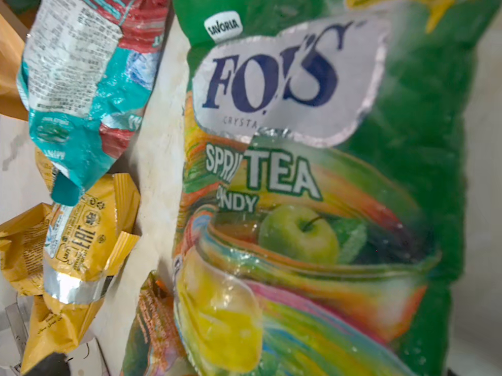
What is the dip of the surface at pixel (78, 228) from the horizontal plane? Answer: 53 deg
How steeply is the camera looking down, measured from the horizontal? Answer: 45 deg
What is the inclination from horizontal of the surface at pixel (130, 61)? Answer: 75 deg
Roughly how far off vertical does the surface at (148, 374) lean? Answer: 54 deg
